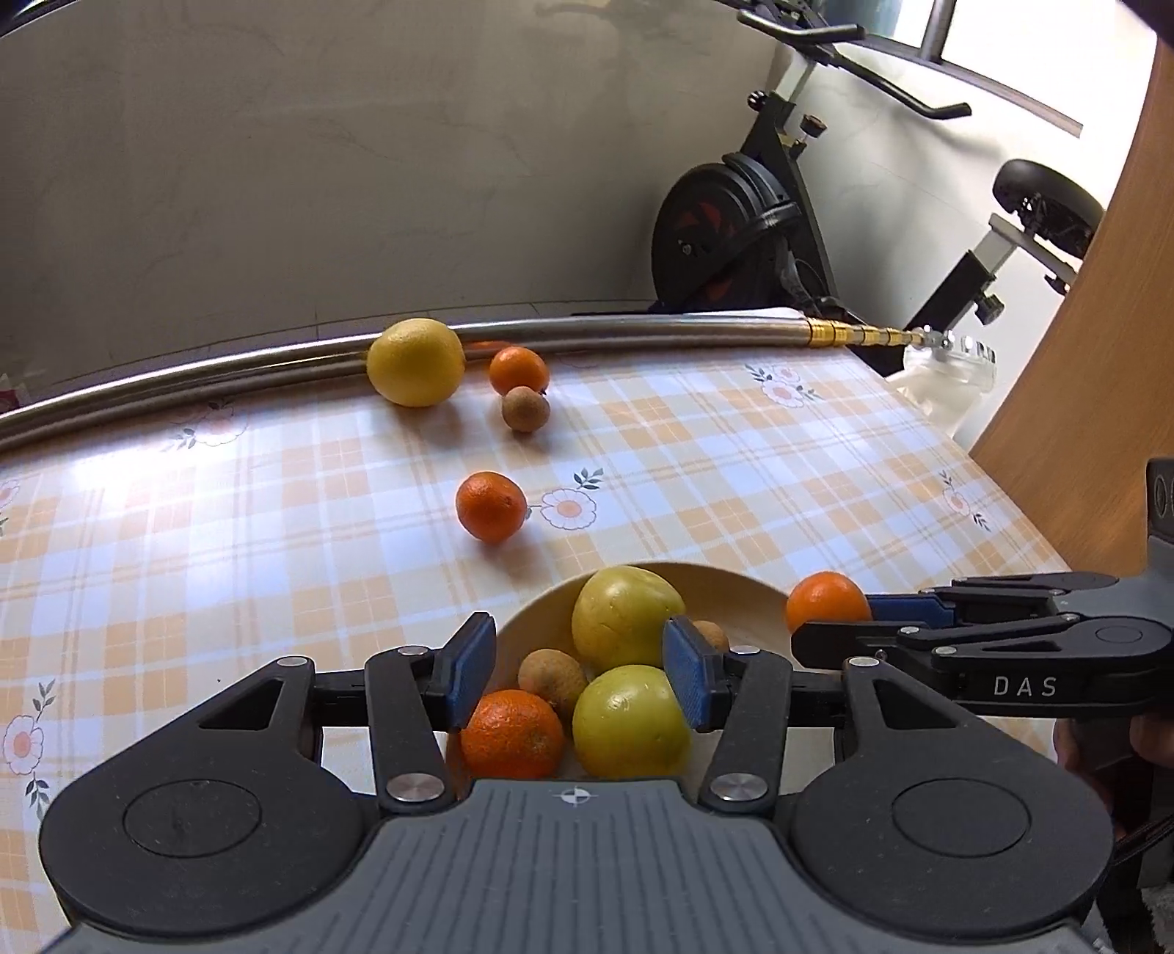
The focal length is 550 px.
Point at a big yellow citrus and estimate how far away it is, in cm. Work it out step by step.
Pixel: (415, 362)
Endpoints: (385, 398), (450, 328)
Apparent size = √((450 - 385)² + (398 - 328)²) = 96 px
True size ≈ 5.8 cm
Distance from the camera = focal length × true size / apparent size = 550 × 5.8 / 96 = 33.2 cm
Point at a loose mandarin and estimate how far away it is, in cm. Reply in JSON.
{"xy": [490, 507], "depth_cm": 25.9}
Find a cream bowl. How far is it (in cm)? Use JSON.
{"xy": [742, 588], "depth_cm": 24.9}
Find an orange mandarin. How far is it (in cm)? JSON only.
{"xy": [512, 734], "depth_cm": 17.3}
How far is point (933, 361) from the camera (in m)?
0.63
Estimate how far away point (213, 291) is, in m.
1.05
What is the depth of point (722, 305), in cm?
119.9
